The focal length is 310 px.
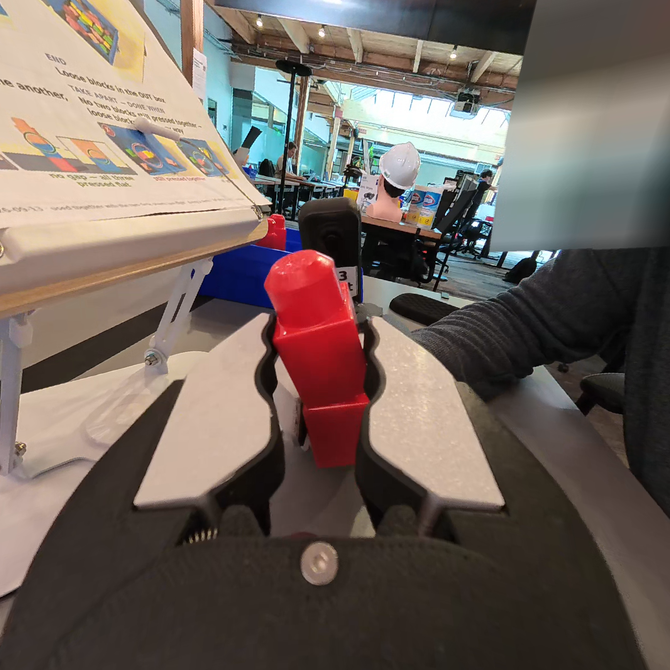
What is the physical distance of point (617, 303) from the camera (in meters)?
0.383

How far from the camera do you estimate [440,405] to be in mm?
84

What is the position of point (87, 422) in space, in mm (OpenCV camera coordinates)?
(-196, 69, 234)

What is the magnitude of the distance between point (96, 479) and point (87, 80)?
0.787 ft

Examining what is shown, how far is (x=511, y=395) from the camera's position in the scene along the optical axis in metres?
0.433

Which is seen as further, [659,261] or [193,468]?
[659,261]

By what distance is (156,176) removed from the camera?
7.54 inches

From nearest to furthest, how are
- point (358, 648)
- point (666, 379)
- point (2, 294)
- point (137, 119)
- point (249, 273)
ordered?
1. point (358, 648)
2. point (2, 294)
3. point (137, 119)
4. point (666, 379)
5. point (249, 273)

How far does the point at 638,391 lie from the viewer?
350 millimetres

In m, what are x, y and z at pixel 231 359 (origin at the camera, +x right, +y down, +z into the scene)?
(-0.034, 0.008, 0.099)

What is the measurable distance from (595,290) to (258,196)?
15.75 inches

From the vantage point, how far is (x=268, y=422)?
7.7 centimetres

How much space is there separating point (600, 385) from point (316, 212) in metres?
0.456

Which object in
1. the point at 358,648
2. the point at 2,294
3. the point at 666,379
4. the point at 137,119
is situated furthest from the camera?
the point at 666,379

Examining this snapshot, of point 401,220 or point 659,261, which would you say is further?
point 401,220

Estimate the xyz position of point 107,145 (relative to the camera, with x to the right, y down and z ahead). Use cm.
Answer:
(-12.9, -10.6, 17.3)

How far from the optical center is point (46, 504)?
0.606 ft

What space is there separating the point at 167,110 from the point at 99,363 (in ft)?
0.814

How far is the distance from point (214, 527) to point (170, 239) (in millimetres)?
153

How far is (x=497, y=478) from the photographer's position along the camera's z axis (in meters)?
0.066

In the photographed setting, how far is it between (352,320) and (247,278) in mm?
422

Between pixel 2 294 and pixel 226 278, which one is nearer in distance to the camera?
pixel 2 294

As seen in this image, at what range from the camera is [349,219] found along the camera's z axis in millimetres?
223
